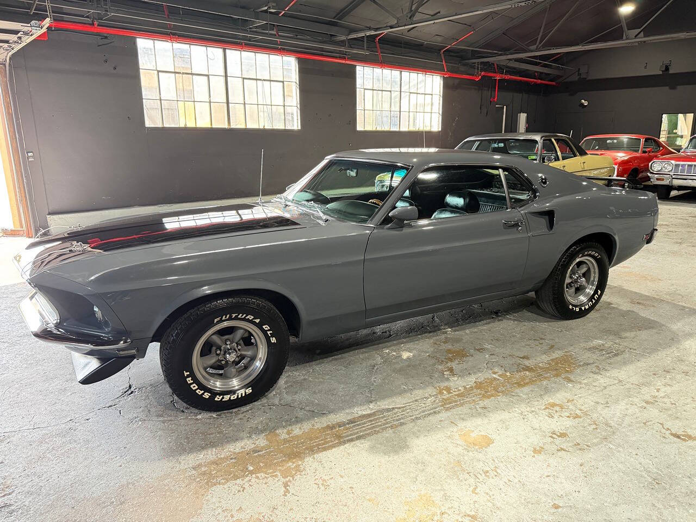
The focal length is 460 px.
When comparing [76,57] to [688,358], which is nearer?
[688,358]

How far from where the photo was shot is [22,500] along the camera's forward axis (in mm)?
2088

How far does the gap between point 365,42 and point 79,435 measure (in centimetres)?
1138

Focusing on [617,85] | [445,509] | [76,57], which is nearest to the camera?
[445,509]

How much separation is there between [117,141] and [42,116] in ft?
4.14

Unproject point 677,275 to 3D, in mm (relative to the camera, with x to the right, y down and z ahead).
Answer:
(3892, 177, 5387)

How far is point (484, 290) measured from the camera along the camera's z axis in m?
3.51

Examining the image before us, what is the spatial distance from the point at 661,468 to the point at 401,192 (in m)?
2.10

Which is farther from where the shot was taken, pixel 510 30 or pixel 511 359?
pixel 510 30

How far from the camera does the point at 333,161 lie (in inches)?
154

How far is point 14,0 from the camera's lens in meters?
7.02

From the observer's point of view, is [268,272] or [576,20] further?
[576,20]

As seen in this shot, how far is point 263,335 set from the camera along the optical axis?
8.95 feet

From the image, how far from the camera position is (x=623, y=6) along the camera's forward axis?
12.7 meters

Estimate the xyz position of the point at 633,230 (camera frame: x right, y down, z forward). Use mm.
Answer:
(2594, -274, 4137)

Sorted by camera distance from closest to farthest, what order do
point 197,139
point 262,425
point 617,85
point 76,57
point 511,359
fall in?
point 262,425 < point 511,359 < point 76,57 < point 197,139 < point 617,85

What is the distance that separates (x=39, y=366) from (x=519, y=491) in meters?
3.32

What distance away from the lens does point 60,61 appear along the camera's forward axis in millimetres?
7988

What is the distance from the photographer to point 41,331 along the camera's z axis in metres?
2.40

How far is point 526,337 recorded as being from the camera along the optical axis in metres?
3.74

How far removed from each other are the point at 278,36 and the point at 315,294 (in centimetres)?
888

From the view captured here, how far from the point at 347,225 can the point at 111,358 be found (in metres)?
1.57

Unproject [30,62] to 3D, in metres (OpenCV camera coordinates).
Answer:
(-5.37, -3.35, 7.71)
